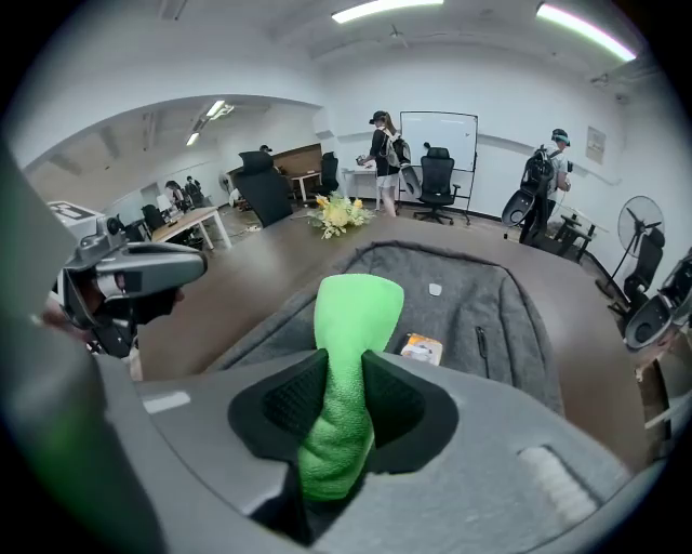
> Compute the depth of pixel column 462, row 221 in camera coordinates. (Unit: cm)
229.1 cm.
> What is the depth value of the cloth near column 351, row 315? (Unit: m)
0.109 m.
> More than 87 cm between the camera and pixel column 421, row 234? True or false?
False.
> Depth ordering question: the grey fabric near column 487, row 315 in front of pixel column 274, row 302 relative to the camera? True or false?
True.
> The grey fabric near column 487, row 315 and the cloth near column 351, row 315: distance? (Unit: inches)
7.5 in.
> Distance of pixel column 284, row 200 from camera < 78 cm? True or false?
False.
